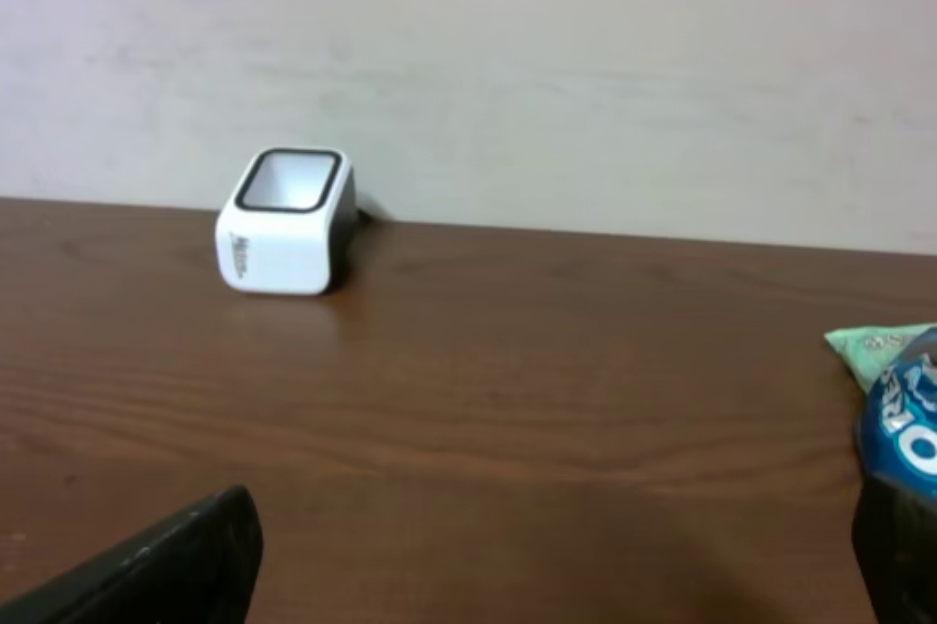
In the photo, does the blue Oreo pack at column 912, row 449 appear to the left of the hand? True or false? false
Along the approach axis only, how far from the fingertips to the blue Oreo pack at column 912, row 449? Roughly is fine. about 18 centimetres
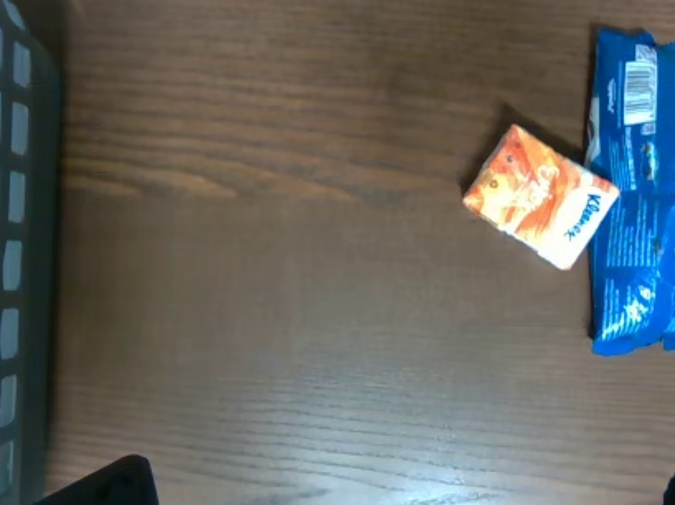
In the photo, does the barcode at column 639, row 75 appear to the left of the hand? True or false? false
Along the approach axis only, how far from the fingertips to the blue packet at column 639, row 246? Roughly is fine. about 21 centimetres
